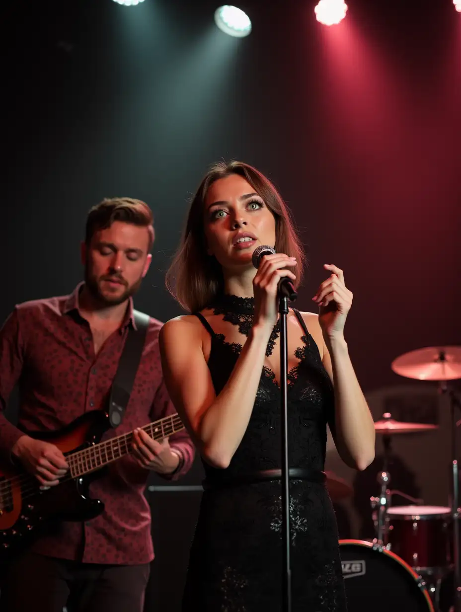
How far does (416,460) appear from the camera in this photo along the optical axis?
4789mm

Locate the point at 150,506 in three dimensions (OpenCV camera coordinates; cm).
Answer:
(-44, 111, 394)

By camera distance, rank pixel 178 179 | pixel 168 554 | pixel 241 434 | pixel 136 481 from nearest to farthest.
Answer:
pixel 241 434
pixel 136 481
pixel 168 554
pixel 178 179

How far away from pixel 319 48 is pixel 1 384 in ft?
10.4

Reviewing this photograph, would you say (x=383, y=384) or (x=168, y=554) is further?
(x=383, y=384)

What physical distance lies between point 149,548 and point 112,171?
8.46 feet

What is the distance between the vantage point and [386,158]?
481 cm

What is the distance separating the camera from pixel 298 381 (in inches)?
65.2

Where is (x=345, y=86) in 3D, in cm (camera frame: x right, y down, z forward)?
(77, -148, 478)

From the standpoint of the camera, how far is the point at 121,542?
8.70 feet

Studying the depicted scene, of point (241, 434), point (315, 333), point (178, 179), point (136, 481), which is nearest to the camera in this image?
point (241, 434)

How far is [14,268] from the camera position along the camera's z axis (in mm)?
4277

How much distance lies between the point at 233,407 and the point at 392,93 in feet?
12.7

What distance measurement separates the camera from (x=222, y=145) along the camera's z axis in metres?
4.70

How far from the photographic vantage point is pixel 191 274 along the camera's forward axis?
194cm

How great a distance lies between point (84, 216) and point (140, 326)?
1.59 m

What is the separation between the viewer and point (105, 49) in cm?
458

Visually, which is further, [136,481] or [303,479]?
[136,481]

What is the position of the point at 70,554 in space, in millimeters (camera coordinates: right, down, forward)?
(-578, 898, 2572)

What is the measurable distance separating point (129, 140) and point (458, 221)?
89.6 inches

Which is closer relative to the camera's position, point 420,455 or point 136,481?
point 136,481

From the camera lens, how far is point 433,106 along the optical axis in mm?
4770

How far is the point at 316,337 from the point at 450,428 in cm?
334
